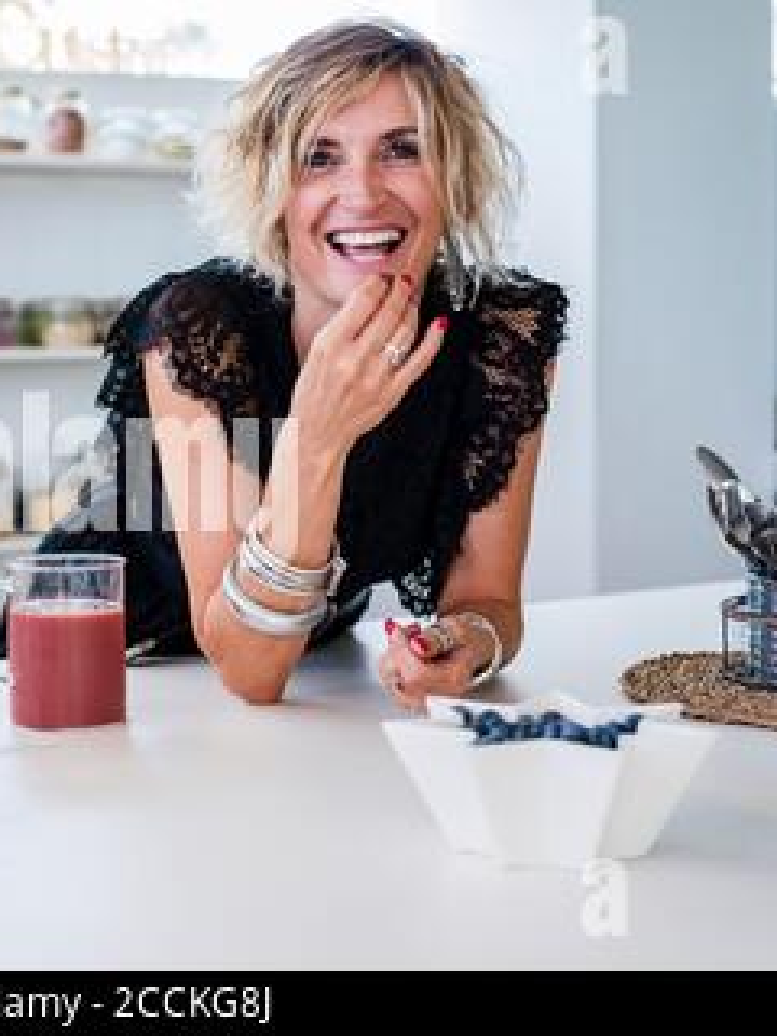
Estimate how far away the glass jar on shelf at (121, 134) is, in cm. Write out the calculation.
Endpoints: (94, 135), (149, 134)
True size ≈ 12.5 cm
Apparent size = √((149 − 94)² + (135 − 134)²) = 55 px
Focal length ≈ 1940 px
Distance = focal length × true size ÷ apparent size = 1940 × 12.5 ÷ 55 = 440.9 cm
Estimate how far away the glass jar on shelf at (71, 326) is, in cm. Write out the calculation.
Endpoints: (38, 325), (95, 325)
True size ≈ 13.1 cm
Apparent size = 95 − 38 = 57 px
Distance = focal length × true size ÷ apparent size = 1940 × 13.1 ÷ 57 = 445.9 cm
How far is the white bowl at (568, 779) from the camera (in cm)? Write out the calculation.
Endpoints: (383, 731), (715, 731)
True size ≈ 19.3 cm
Apparent size = 715 − 383 = 332 px
Distance = focal length × true size ÷ apparent size = 1940 × 19.3 ÷ 332 = 112.8 cm
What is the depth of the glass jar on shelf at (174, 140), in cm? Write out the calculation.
Endpoints: (174, 110), (174, 163)
True size ≈ 12.2 cm
Apparent size = 163 − 110 = 53 px
Distance = focal length × true size ÷ apparent size = 1940 × 12.2 ÷ 53 = 446.6 cm
